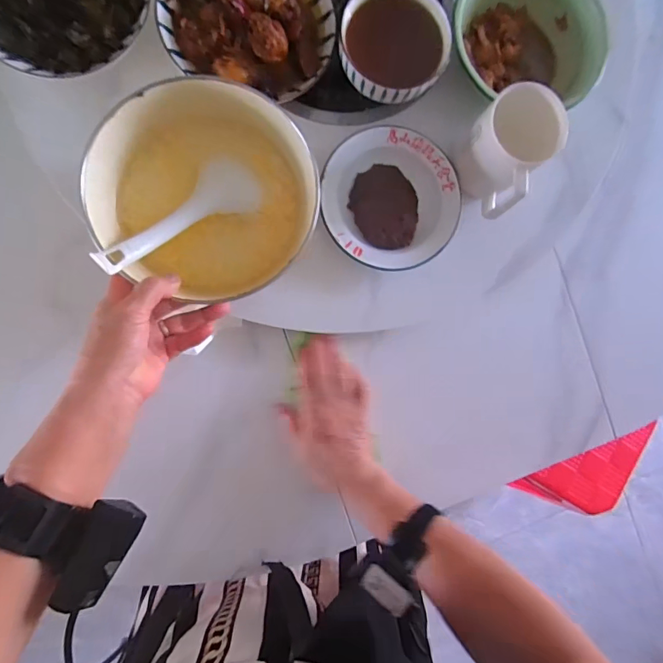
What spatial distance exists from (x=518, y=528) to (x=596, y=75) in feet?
4.55

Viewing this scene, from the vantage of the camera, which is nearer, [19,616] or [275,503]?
[19,616]

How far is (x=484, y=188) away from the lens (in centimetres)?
49.6

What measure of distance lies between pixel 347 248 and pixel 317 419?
18.8cm

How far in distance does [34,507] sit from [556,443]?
1.814 ft

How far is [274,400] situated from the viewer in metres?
0.50

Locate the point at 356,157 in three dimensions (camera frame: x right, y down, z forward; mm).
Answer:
(28, -193, 485)

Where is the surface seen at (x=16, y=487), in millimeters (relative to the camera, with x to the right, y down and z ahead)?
(-209, 103, 290)

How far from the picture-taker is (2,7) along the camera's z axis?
0.42 m

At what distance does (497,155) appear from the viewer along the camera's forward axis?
1.393 ft

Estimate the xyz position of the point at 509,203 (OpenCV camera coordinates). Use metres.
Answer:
(0.176, -0.126, 0.433)

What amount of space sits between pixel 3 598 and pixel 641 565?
1.83 m

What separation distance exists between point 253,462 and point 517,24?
0.59 m

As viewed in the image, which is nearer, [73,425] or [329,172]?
[73,425]

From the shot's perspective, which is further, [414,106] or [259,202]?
[414,106]

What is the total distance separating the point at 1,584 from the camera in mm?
272

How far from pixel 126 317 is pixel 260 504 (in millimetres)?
275

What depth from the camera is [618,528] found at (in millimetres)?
1467

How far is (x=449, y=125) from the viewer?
495mm

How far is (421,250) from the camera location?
0.49 meters

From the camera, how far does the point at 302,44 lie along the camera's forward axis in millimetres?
447
